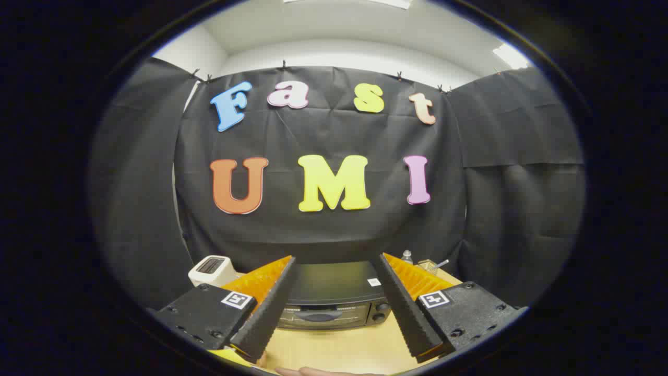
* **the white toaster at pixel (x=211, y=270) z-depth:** 39.3 centimetres
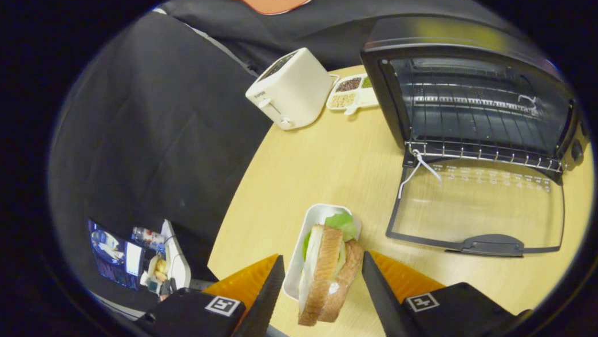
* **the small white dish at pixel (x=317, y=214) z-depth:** 26.0 centimetres
